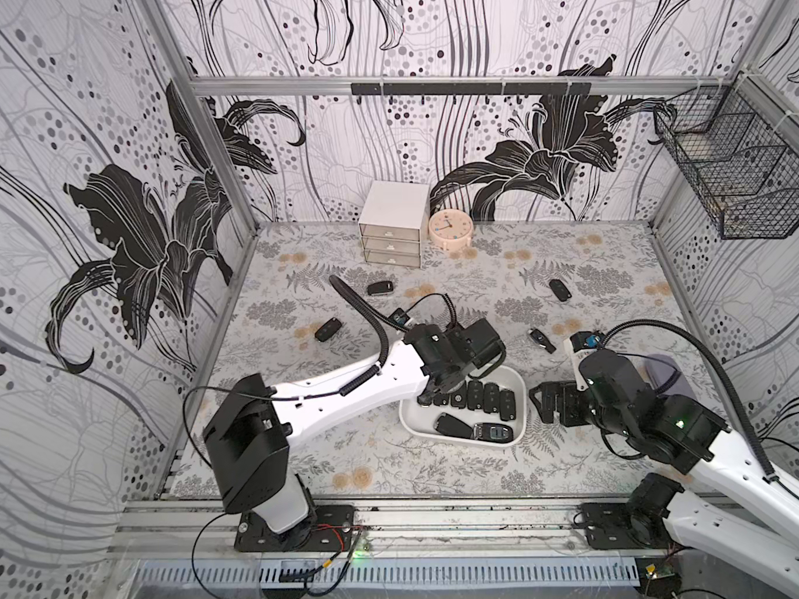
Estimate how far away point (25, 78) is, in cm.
57.3
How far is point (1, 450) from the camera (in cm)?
56.0
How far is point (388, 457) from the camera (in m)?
0.832
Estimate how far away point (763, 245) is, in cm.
88.3
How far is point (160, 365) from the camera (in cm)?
87.4
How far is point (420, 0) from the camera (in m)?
0.825
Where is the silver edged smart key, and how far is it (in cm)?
(489, 431), 84.5 cm
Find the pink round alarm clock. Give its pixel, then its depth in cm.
(448, 230), 118.6 cm
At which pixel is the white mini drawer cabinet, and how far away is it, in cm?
(393, 219), 105.0 cm
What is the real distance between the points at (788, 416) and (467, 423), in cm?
61.2
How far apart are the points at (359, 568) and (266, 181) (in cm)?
91.5
